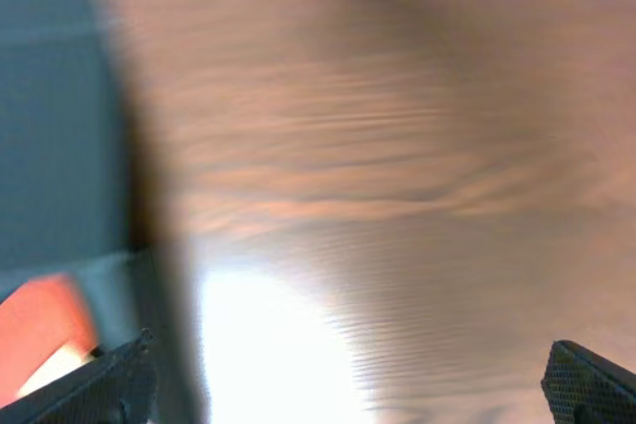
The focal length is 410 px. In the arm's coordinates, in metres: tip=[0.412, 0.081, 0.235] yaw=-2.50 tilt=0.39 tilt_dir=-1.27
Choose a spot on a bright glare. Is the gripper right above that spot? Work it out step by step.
Bright glare: at (276, 359)
Where the gripper would land: (309, 248)
Offset right in the image: about -0.028 m
Offset up in the image: about -0.095 m
Image right, in the arm's axes = (cos(yaw), sin(yaw)) = (cos(-2.50), sin(-2.50)) = (-0.801, -0.598)
Image up, in the arm's axes = (-sin(yaw), cos(yaw)) = (0.598, -0.801)
Move = offset right * image right + offset up * image up = -0.028 * (-0.801, -0.598) + (-0.095) * (0.598, -0.801) = (-0.034, 0.093) m
Target = tip + move = (0.412, 0.081) + (-0.034, 0.093) = (0.378, 0.174) m
Length of the move = sqrt((-0.034)^2 + 0.093^2) = 0.099 m
Lined up (within 0.02 m)? 0.099 >= 0.02, so no
